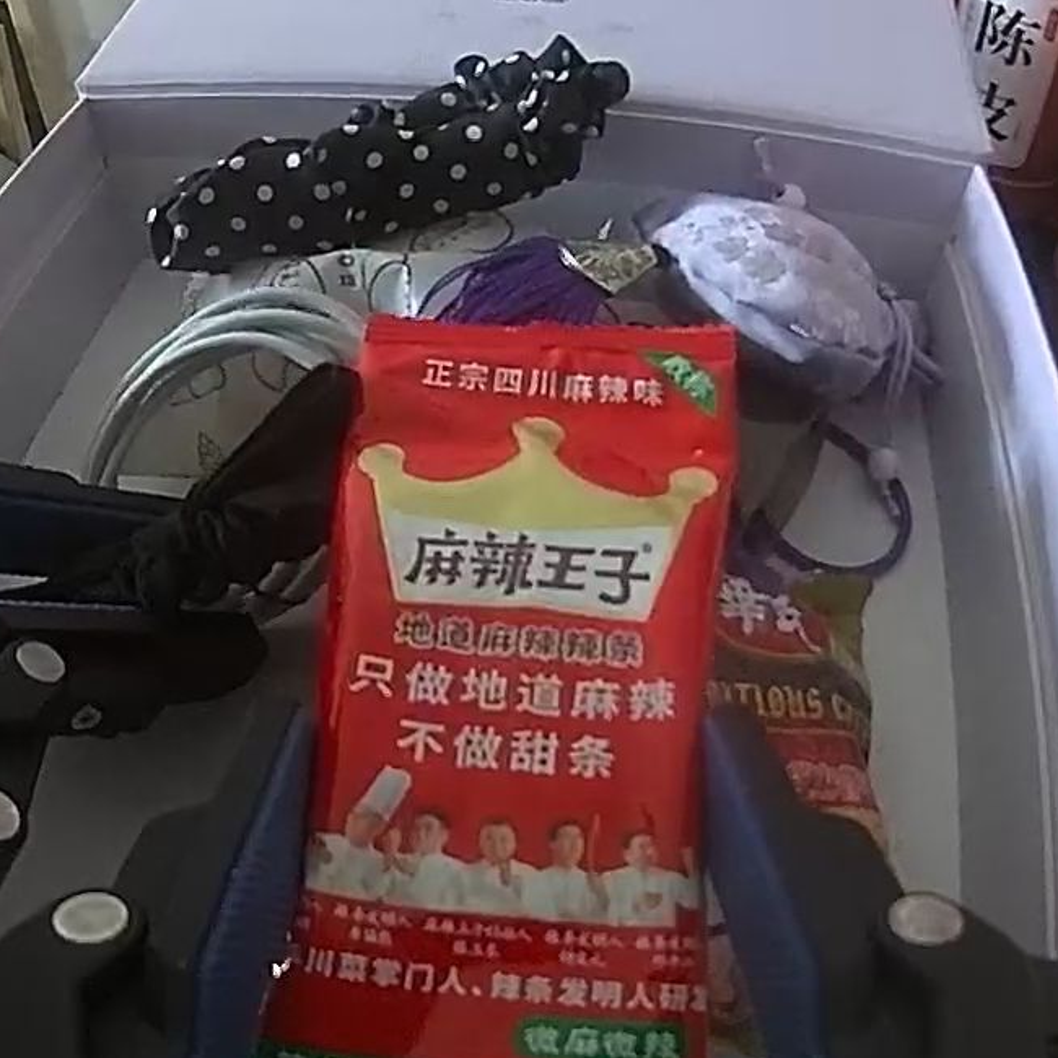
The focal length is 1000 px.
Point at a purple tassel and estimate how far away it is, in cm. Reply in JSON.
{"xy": [510, 287], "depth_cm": 17.9}
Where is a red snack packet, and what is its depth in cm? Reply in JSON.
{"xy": [484, 1029], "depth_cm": 10.0}
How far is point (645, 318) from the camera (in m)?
0.187
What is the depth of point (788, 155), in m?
0.215
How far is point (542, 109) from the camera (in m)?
0.193
